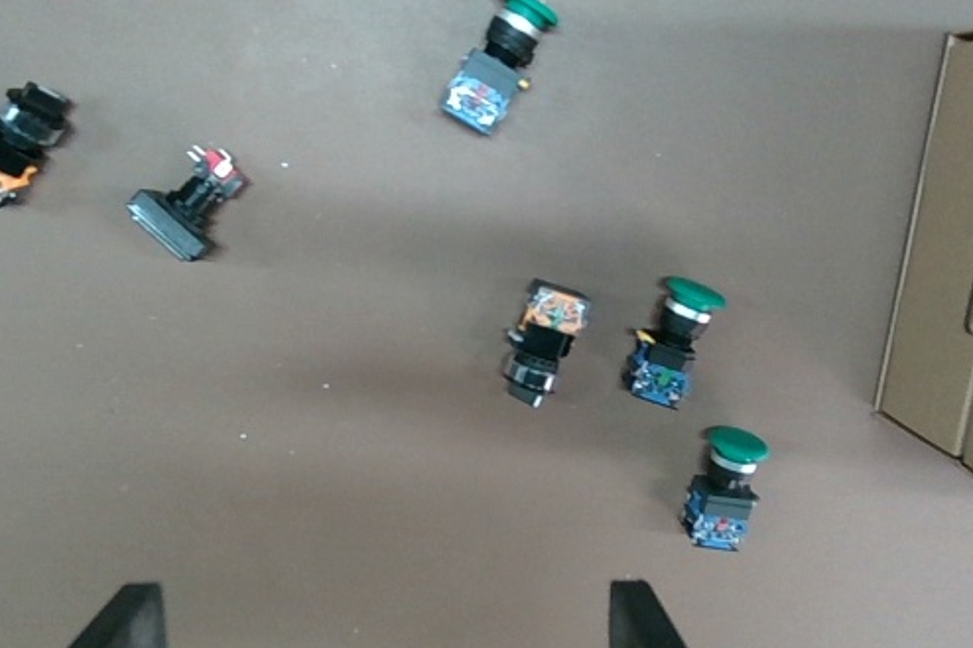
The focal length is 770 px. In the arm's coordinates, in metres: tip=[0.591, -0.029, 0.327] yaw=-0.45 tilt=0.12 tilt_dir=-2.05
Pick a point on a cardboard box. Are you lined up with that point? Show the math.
Cardboard box: pixel (970, 375)
Spot straight below the gripper: (414, 297)
Offset right in the image: about 0.313 m
Offset up in the image: about -0.032 m
Image right, in the arm's axes = (cos(yaw), sin(yaw)) = (cos(-0.45), sin(-0.45)) = (0.900, -0.435)
Image up, in the arm's axes = (-sin(yaw), cos(yaw)) = (0.435, 0.900)
Move = offset right * image right + offset up * image up = 0.313 * (0.900, -0.435) + (-0.032) * (0.435, 0.900) = (0.268, -0.165) m
New position = tip + move = (0.591, -0.029) + (0.268, -0.165) = (0.859, -0.194) m
Distance to move = sqrt(0.268^2 + (-0.165)^2) = 0.315 m
Lined up (within 0.02 m)? 0.315 >= 0.02, so no
